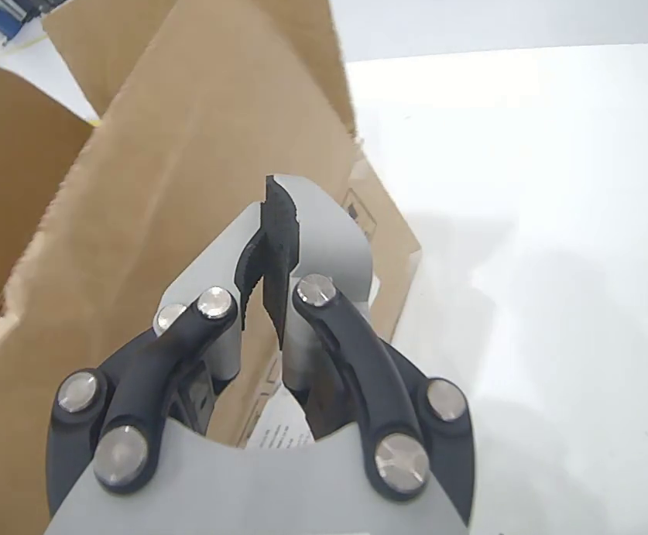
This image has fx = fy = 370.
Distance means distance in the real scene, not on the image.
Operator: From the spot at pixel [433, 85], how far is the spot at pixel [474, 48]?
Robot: 38.0 inches
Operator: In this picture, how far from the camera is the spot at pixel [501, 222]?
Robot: 12.3 inches
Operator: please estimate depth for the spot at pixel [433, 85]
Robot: 14.9 inches
